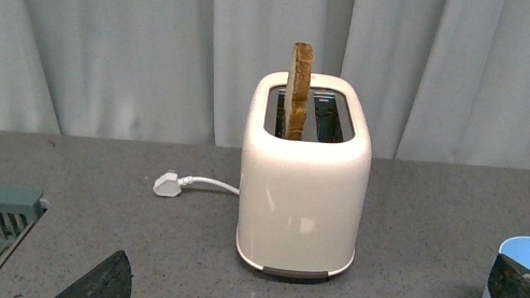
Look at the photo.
How much further along its pointing direction must the tool tip go to reach the level of the bread slice seen at [302, 59] in m? Format: JSON

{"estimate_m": 0.328}

